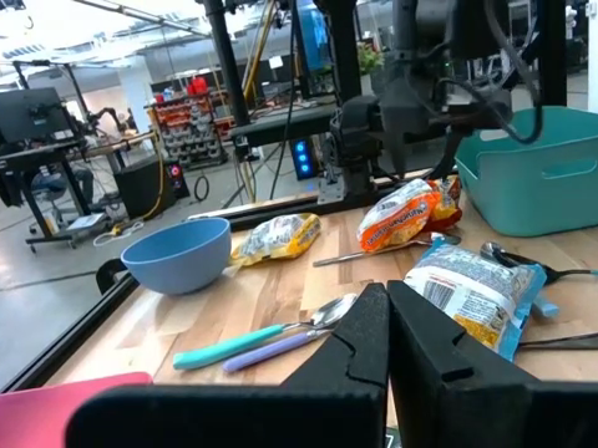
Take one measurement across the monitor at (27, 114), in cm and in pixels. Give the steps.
Real size ≈ 37.3 cm
Endpoints: (24, 89), (30, 139)
Size in pixels = √((30 − 24)² + (139 − 89)²) = 50 px
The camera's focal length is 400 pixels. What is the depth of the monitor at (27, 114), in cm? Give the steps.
Distance from the camera = focal length × real size / size in pixels = 400 × 37.3 / 50 = 298.4 cm
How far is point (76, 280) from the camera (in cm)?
260.0
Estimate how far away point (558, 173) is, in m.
0.476
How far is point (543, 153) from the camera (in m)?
0.456
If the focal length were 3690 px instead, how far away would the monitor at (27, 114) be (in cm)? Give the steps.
Distance from the camera = focal length × real size / size in pixels = 3690 × 37.3 / 50 = 2752.7 cm
